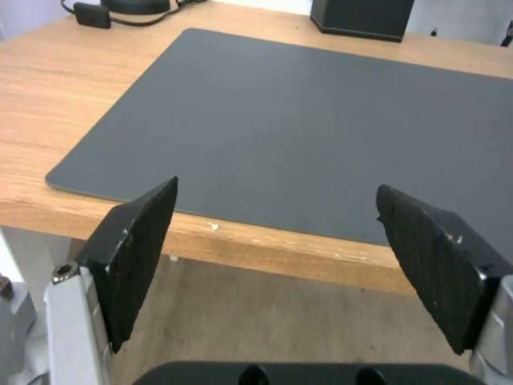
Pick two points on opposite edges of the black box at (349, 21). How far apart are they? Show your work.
Actual span ≈ 21.2 cm
Opposite edges: (312, 21), (407, 21)
Span in the image = 407 − 312 = 95 px
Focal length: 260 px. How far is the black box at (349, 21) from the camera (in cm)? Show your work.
Depth = focal length × actual span / span in the image = 260 × 21.2 / 95 = 58.0 cm
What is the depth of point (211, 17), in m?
0.590
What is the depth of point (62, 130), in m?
0.244
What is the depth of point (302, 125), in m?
0.291
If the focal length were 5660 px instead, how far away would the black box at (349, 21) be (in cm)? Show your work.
Depth = focal length × actual span / span in the image = 5660 × 21.2 / 95 = 1263.1 cm
